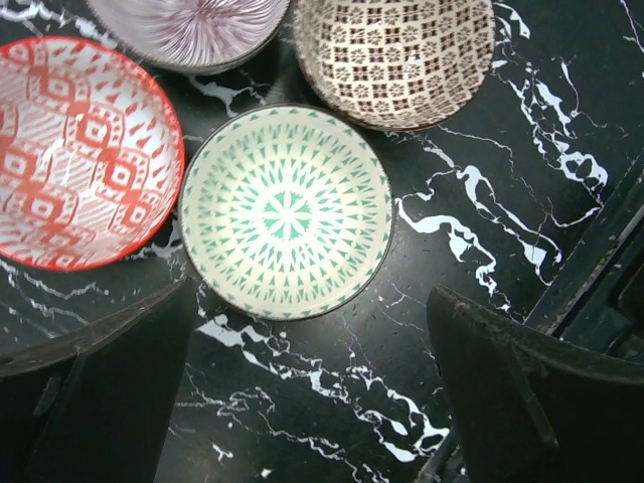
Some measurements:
(1) The brown-lattice ceramic bowl at (x=392, y=60): which way does the purple-striped ceramic bowl at (x=192, y=25) have to move to get there, right or left?
(A) left
(B) right
Solution: (B)
(2) is the red-patterned round ceramic bowl at (x=81, y=151) too far away for the fingertips if they can only reach 300mm?
(A) Yes
(B) No
Solution: (B)
(3) In the image, is the red-patterned round ceramic bowl at (x=81, y=151) up or down from the brown-lattice ceramic bowl at (x=392, y=60)?
(A) down
(B) up
Solution: (A)
(4) With the purple-striped ceramic bowl at (x=192, y=25) as the reference, is the red-patterned round ceramic bowl at (x=81, y=151) down or up on screen?
(A) up
(B) down
Solution: (B)
